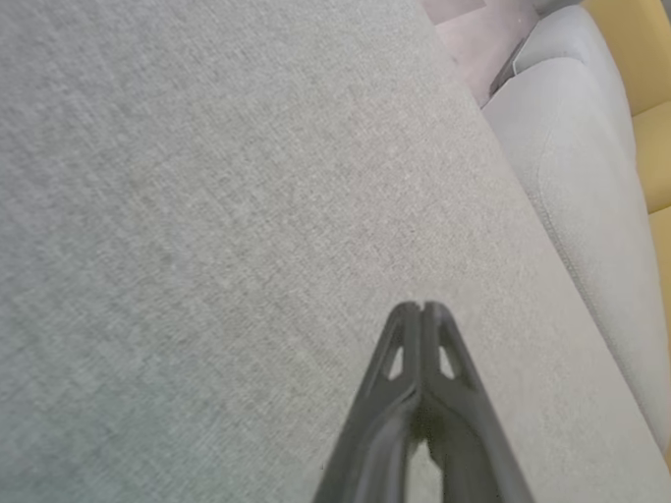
Prompt: Distance from pixel <488, 238> to pixel <178, 375>? [m] Answer in a sentence.
Response: Measured in 3D, the distance from pixel <178, 375> to pixel <488, 238> is 0.204m.

Prompt: Please tell me the depth of pixel <185, 472> as seen from the camera. [m] Answer in a sentence.
Response: Measured from the camera, pixel <185, 472> is 0.125m away.

Prompt: Pixel <356, 121>: less than 0.17m from camera? Yes or no?
Response: no

Prompt: How far from the camera would you say pixel <488, 238> is? [m] Answer in a sentence.
Response: Along the camera's viewing axis, pixel <488, 238> is 0.281m out.

Prompt: For this image, determine the depth of pixel <178, 375>. [m] Answer in a sentence.
Response: The distance between the camera and pixel <178, 375> comes out to 0.132m.

Prompt: How far does pixel <670, 91> lie from the point of view of this shot? [m] Answer in a sentence.
Response: Pixel <670, 91> appears at a camera distance of 2.285m.

Prompt: Would you say pixel <203, 347> lies more than 0.26m from where the camera is? Yes or no?
Response: no

Prompt: Distance between pixel <185, 472> and pixel <670, 91> please
[m] Answer in a sentence.
Response: Pixel <185, 472> and pixel <670, 91> sit about 2.940m from each other.

